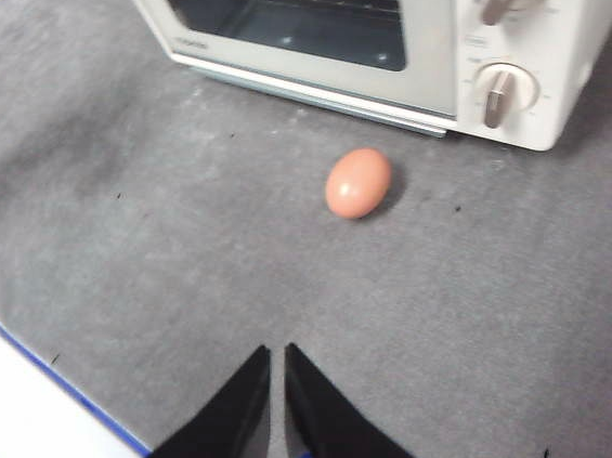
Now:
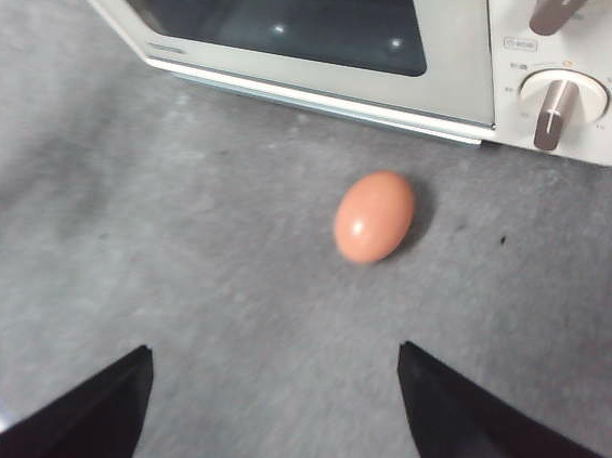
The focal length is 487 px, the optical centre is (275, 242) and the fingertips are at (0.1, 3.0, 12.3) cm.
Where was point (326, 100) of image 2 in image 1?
[323, 93]
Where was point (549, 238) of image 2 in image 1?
[494, 208]
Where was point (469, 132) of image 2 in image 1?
[436, 123]
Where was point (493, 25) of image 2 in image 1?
[457, 26]
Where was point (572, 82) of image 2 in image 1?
[512, 73]
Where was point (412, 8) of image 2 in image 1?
[398, 17]
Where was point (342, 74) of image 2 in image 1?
[339, 69]
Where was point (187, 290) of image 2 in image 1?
[193, 240]
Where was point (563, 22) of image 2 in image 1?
[501, 13]
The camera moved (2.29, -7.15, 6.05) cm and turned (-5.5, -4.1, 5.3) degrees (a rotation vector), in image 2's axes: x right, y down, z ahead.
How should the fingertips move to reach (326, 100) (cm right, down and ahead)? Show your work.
Match in image 1: (323, 93)
Lens distortion: small
Corrected for the turn = (323, 93) rotated by (5.5, 4.1, -5.3) degrees = (344, 33)
Parallax in y = 33 - 100 = -67 px
Pixels from centre = 33 - 242 = -209 px
Depth = (focal length * move down - pixels from centre * move ahead) / parallax = (487 * (-7.15) - (-209) * 6.05) / (-67) = (-3482.05 - (-1264.45)) / (-67) = -2217.6 / (-67) = 33.1 cm
Right of the camera = (x - centre x) * depth / focal length = (326 - 275) * 33.1 / 487 = 3.5 cm
Down from the camera = (y - centre y) * depth / focal length = (100 - 242) * 33.1 / 487 = -9.7 cm
From the fingertips = (right, down, depth) - fingertips = (3.5, -9.7, 33.1) - (0.1, 3.0, 12.3) = (3.4, -12.7, 20.8) cm
Is that point where the fingertips would close? no
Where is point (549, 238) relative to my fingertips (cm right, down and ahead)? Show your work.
Match in image 1: (494, 208)
Lens distortion: small
Corrected for the turn = (494, 208) rotated by (5.5, 4.1, -5.3) degrees = (534, 136)
Parallax in y = 136 - 238 = -102 px
Pixels from centre = 136 - 242 = -106 px
Depth = (focal length * move down - pixels from centre * move ahead) / parallax = (487 * (-7.15) - (-106) * 6.05) / (-102) = (-3482.05 - (-641.3)) / (-102) = -2840.75 / (-102) = 27.9 cm
Right of the camera = (x - centre x) * depth / focal length = (549 - 275) * 27.9 / 487 = 15.7 cm
Down from the camera = (y - centre y) * depth / focal length = (238 - 242) * 27.9 / 487 = -0.2 cm
From the fingertips = (right, down, depth) - fingertips = (15.7, -0.2, 27.9) - (0.1, 3.0, 12.3) = (15.6, -3.2, 15.6) cm
Is that point where the fingertips would close? no
